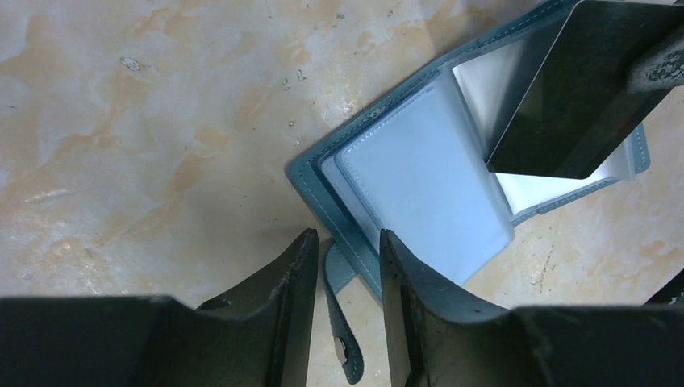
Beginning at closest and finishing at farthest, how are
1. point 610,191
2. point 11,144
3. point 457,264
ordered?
point 11,144 → point 457,264 → point 610,191

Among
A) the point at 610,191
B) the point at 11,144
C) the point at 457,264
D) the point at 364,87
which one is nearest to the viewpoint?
the point at 11,144

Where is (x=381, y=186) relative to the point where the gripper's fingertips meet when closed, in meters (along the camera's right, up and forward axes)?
(0.015, 0.022, 0.002)

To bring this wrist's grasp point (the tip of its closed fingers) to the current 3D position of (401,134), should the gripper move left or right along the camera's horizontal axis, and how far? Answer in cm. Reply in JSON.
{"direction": "right", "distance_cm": 2.3}

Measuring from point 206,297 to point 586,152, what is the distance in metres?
0.177

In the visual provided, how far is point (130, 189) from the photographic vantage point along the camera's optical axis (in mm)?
124

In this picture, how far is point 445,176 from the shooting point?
162 mm

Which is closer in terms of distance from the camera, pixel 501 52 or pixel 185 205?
pixel 185 205

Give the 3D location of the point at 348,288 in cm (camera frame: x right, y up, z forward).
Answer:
(0.1, -4.5, 16.6)

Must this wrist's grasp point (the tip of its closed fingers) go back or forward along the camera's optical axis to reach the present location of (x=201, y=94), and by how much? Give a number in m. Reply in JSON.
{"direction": "back", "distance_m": 0.024}

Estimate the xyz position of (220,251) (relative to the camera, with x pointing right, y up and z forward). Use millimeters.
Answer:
(-51, -24, 141)

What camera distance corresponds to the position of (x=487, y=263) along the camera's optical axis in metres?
0.184

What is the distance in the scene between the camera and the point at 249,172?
0.452ft

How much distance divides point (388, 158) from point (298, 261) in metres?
0.065

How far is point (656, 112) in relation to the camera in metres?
0.223

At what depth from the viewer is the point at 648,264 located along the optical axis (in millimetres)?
259

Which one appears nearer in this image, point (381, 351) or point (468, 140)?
point (468, 140)

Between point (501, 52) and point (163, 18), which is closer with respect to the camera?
point (163, 18)

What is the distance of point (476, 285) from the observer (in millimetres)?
198

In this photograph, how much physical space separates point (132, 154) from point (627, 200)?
0.288 metres

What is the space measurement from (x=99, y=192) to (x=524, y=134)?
17.1cm

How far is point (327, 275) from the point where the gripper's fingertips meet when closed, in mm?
23

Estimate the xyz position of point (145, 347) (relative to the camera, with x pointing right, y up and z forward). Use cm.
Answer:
(-1.8, -1.4, 3.1)

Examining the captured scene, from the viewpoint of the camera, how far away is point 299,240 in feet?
0.419

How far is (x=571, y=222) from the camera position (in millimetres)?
216

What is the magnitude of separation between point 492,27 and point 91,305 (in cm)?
18.4

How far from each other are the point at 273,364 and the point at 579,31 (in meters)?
0.142
